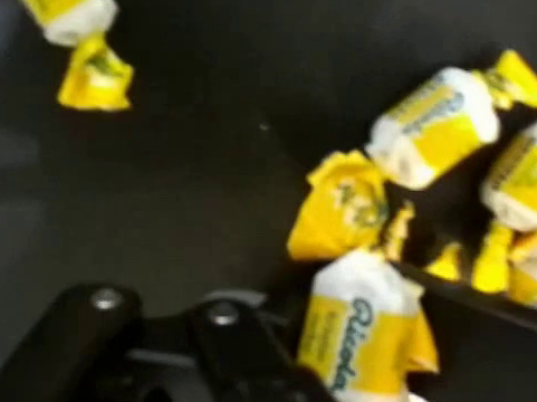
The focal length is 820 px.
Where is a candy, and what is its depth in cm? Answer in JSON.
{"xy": [439, 125], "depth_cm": 17.2}
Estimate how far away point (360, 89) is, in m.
0.182
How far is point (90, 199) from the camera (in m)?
0.183
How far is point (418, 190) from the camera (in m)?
0.193
